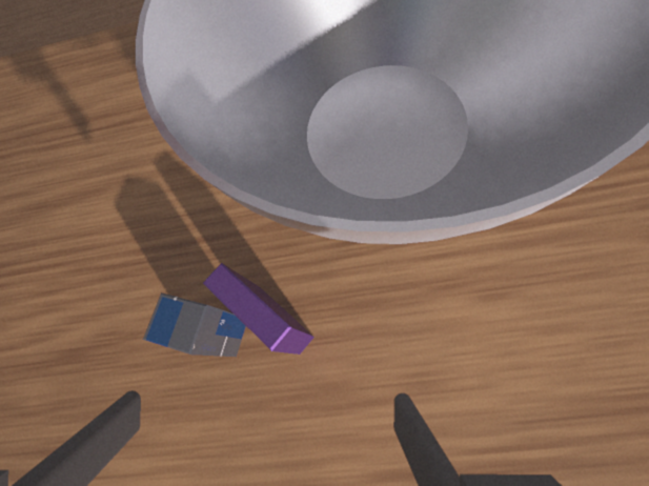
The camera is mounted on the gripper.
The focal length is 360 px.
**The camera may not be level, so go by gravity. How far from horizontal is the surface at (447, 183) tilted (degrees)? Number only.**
47

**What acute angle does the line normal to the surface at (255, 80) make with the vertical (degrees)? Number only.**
55

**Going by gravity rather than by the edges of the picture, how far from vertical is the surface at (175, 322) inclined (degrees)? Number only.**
90

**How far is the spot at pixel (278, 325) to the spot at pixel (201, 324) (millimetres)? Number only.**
35

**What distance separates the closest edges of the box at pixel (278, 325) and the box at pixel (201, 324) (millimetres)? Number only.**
6

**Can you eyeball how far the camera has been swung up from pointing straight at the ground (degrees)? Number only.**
20

